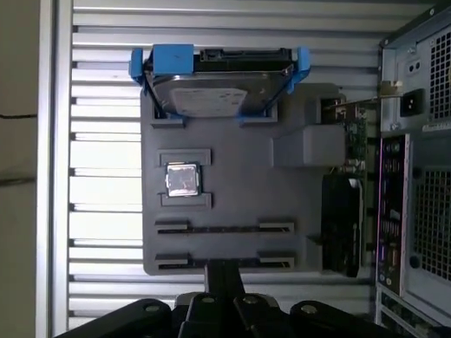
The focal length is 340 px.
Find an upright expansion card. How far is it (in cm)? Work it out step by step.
Position in the image: (342, 218)
Edge pixels: (349, 102), (349, 276)
Size in the image = 276 − 102 = 174 px
True size ≈ 15.5 cm
Depth = focal length × true size ÷ size in the image = 340 × 15.5 ÷ 174 = 30.3 cm
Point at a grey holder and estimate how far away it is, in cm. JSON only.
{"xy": [240, 175], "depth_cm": 37.2}
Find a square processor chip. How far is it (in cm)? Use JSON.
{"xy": [181, 179], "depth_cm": 36.1}
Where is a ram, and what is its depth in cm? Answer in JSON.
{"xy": [223, 227], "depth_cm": 37.2}
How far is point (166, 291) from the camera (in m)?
0.382
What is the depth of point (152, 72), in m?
0.224
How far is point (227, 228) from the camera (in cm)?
37.1
